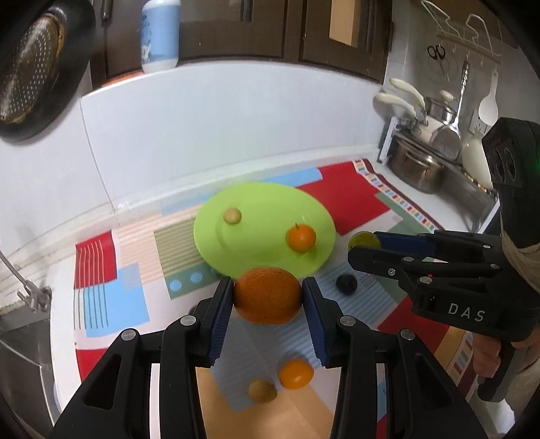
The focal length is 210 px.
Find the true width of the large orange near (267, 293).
I'd put it at 3.8 cm.
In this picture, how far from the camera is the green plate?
Roughly 36.2 cm.
